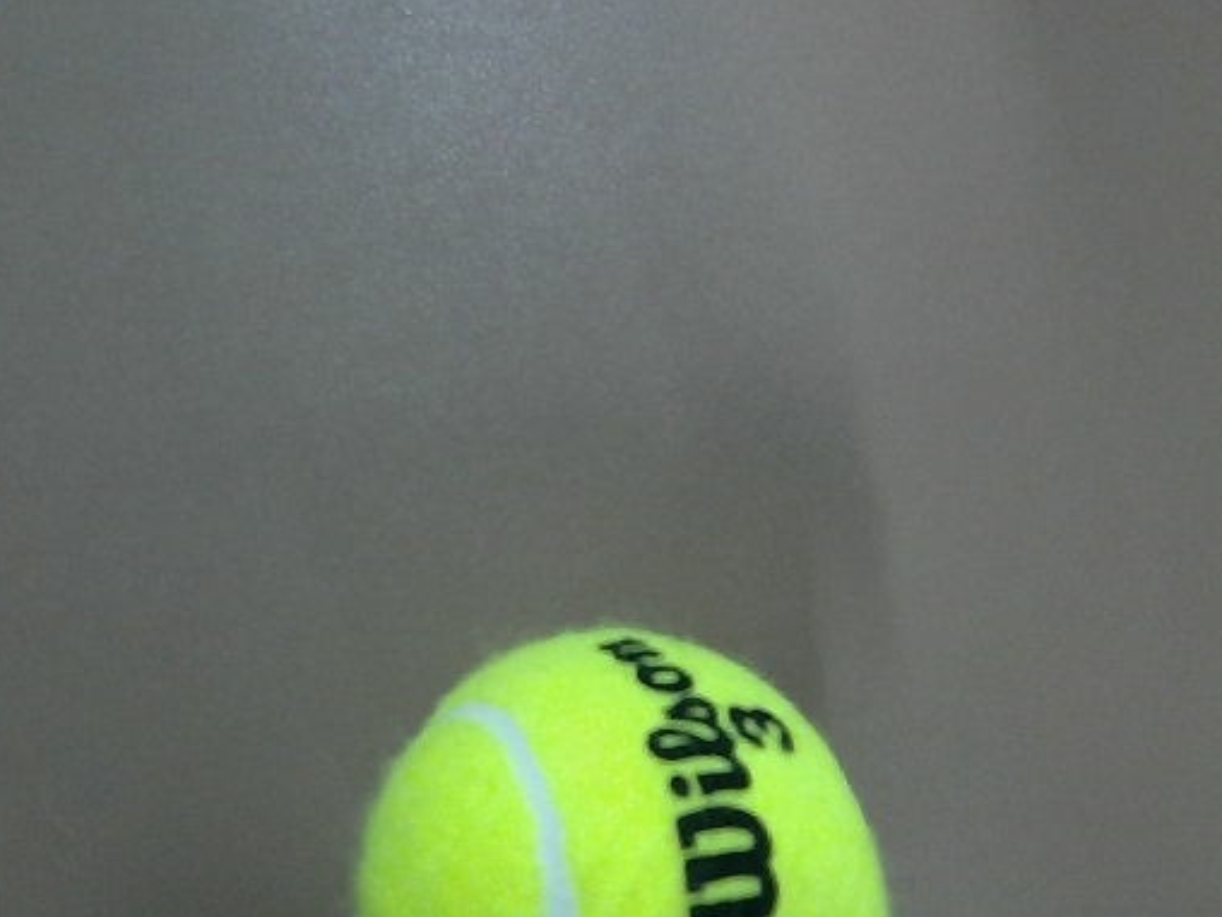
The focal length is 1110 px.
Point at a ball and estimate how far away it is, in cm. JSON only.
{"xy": [612, 773], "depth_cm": 12.8}
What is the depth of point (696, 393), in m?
0.199
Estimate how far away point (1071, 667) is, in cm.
19.9
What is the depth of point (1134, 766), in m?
0.198
